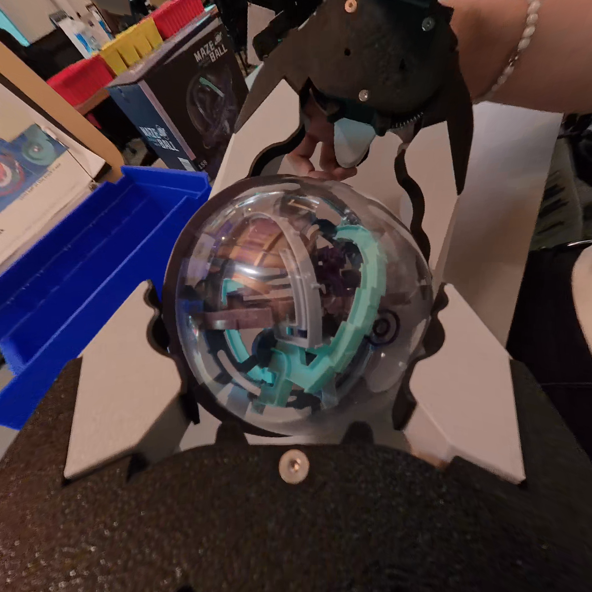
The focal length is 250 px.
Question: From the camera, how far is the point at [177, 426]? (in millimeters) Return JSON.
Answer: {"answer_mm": 67}

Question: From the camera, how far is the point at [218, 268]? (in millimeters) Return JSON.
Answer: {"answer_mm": 121}

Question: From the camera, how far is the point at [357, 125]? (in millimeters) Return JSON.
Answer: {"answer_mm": 156}

